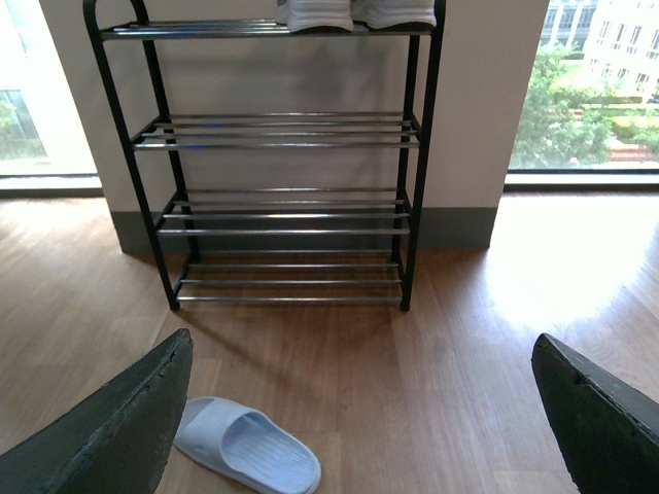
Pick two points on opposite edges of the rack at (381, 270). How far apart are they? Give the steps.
True size ≈ 52.0 cm
Edge pixels: (124, 155), (427, 155)
Size in the image = 427 − 124 = 303 px
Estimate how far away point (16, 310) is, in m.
0.881
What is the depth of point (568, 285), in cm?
94.5
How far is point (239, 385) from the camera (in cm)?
71.3
